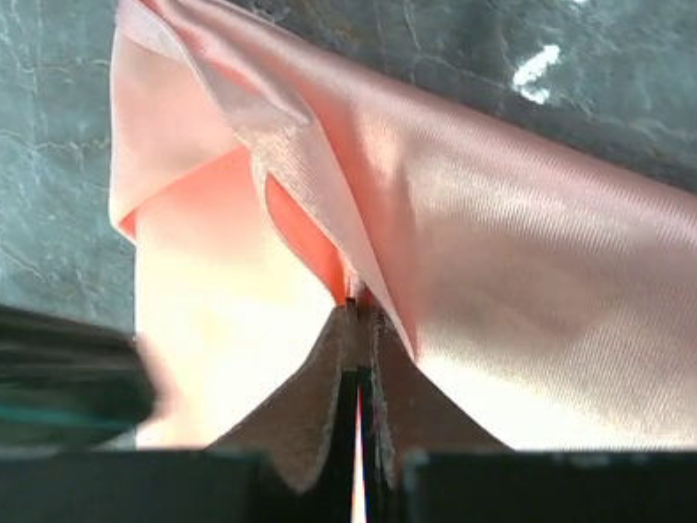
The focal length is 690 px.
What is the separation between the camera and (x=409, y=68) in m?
0.13

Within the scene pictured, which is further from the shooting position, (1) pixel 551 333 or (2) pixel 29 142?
(2) pixel 29 142

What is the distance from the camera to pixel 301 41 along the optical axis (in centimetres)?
13.9

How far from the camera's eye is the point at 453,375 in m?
0.14

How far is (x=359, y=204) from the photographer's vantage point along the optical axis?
0.456 ft

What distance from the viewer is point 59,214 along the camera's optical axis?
222 millimetres

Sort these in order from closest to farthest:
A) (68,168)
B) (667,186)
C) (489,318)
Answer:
(667,186) < (489,318) < (68,168)

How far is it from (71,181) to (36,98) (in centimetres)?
2.7

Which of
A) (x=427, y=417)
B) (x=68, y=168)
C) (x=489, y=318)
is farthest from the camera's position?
(x=68, y=168)

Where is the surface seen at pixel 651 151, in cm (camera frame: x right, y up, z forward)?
(4.9, 1.8, 10.9)

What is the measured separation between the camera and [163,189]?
0.17 metres

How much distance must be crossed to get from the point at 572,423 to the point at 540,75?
0.211 feet

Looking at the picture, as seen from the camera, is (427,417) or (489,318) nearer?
(427,417)

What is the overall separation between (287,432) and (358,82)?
0.07 metres

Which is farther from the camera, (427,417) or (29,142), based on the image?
(29,142)

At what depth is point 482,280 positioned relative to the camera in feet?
0.43

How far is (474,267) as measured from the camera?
0.13 meters

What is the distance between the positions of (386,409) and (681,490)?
6.0 centimetres

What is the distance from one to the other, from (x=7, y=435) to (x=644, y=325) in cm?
10.4

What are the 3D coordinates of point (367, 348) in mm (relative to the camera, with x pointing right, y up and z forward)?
(3, -15, 119)

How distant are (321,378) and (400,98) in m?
0.06

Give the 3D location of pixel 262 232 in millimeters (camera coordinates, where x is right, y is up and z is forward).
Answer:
(-20, 7, 160)

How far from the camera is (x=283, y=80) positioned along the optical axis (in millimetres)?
139
